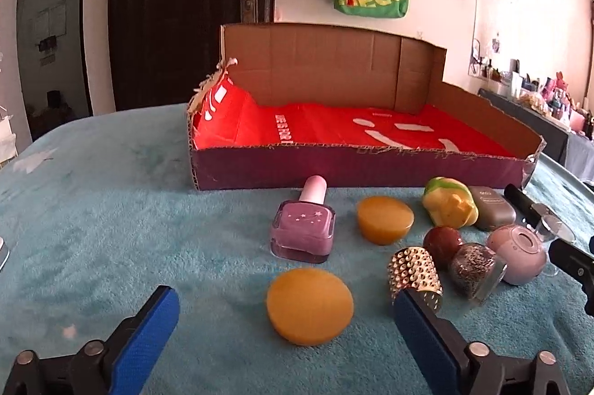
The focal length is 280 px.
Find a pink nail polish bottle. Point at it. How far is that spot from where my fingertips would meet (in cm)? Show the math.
Where the fingertips would meet: at (284, 284), depth ~ 13.1 cm
Pink nail polish bottle: at (301, 232), depth ~ 14.8 cm
Forward = object depth - fingertip depth = 14.8 - 13.1 = 1.7 cm
Right of the fingertips ~ 0.9 cm
Down from the fingertips ~ -2.4 cm
Straight-line distance = sqrt(forward**2 + right**2 + down**2) = sqrt(1.7**2 + 0.9**2 + (-2.4)**2) = 3.1 cm
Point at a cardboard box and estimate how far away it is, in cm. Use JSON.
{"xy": [286, 63], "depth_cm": 38.3}
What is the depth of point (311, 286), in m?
0.117
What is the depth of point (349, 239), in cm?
17.1
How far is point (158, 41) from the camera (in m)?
0.897
